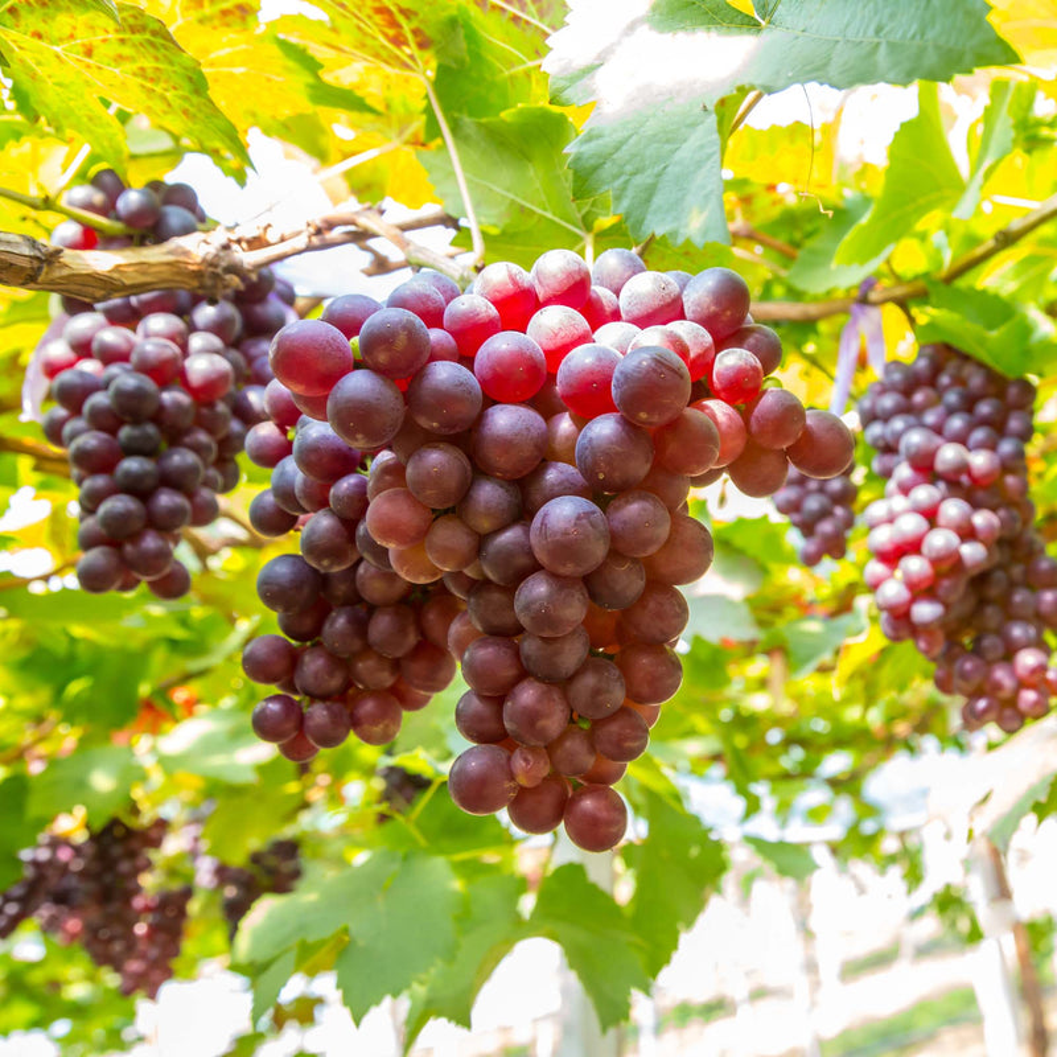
> farther from camera: the grape bunch seen at (513, 514) or the shaded leaf seen at (908, 184)?
My answer is the shaded leaf.
> need width of the grape bunch seen at (513, 514)
A rough figure will do.
It's about 0.16 m across.
